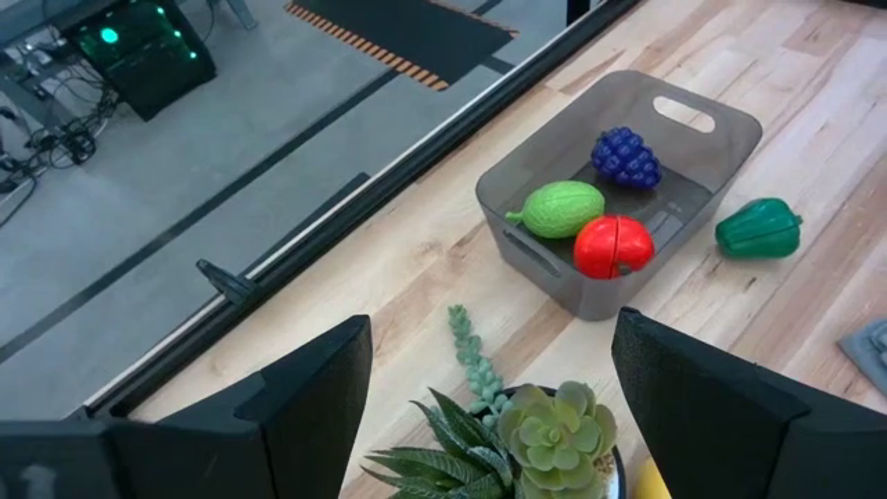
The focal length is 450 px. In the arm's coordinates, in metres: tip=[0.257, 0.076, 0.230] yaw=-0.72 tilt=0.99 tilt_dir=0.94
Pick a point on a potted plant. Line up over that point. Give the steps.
Potted plant: at (528, 448)
Where the gripper would land: (510, 467)
Error right in the picture ≈ 0.011 m
Error up in the picture ≈ 0.011 m
Picture right, in the arm's axes = (cos(yaw), sin(yaw)) = (cos(-0.72), sin(-0.72)) = (0.752, -0.659)
Picture up, in the arm's axes = (-sin(yaw), cos(yaw)) = (0.659, 0.752)
Move = error right * picture right + error up * picture up = 0.011 * (0.752, -0.659) + 0.011 * (0.659, 0.752) = (0.016, 0.001) m
Goal = tip + move = (0.257, 0.076) + (0.016, 0.001) = (0.273, 0.077) m
Distance to move = sqrt(0.016^2 + 0.001^2) = 0.016 m
Lined up already (within 0.02 m)? 0.016 < 0.02, so yes
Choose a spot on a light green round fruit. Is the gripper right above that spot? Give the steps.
Light green round fruit: at (564, 203)
Where the gripper would land: (510, 467)
Error right in the picture ≈ 0.061 m
Error up in the picture ≈ 0.205 m
Picture right, in the arm's axes = (cos(yaw), sin(yaw)) = (cos(-0.72), sin(-0.72)) = (0.752, -0.659)
Picture up, in the arm's axes = (-sin(yaw), cos(yaw)) = (0.659, 0.752)
Move = error right * picture right + error up * picture up = 0.061 * (0.752, -0.659) + 0.205 * (0.659, 0.752) = (0.181, 0.114) m
Goal = tip + move = (0.257, 0.076) + (0.181, 0.114) = (0.438, 0.190) m
Distance to move = sqrt(0.181^2 + 0.114^2) = 0.214 m
Lined up (within 0.02 m)? 0.214 >= 0.02, so no
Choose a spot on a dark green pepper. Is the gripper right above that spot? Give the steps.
Dark green pepper: at (758, 234)
Where the gripper would land: (510, 467)
Error right in the picture ≈ 0.198 m
Error up in the picture ≈ 0.161 m
Picture right, in the arm's axes = (cos(yaw), sin(yaw)) = (cos(-0.72), sin(-0.72)) = (0.752, -0.659)
Picture up, in the arm's axes = (-sin(yaw), cos(yaw)) = (0.659, 0.752)
Move = error right * picture right + error up * picture up = 0.198 * (0.752, -0.659) + 0.161 * (0.659, 0.752) = (0.255, -0.009) m
Goal = tip + move = (0.257, 0.076) + (0.255, -0.009) = (0.512, 0.067) m
Distance to move = sqrt(0.255^2 + (-0.009)^2) = 0.255 m
Lined up (within 0.02 m)? 0.255 >= 0.02, so no
